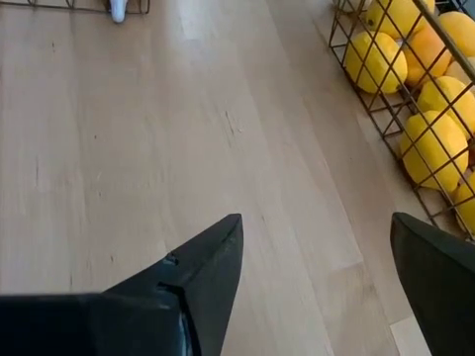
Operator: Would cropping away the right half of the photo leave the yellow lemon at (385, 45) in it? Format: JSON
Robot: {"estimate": "no"}
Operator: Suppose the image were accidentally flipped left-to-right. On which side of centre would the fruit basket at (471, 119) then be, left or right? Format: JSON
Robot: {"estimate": "left"}
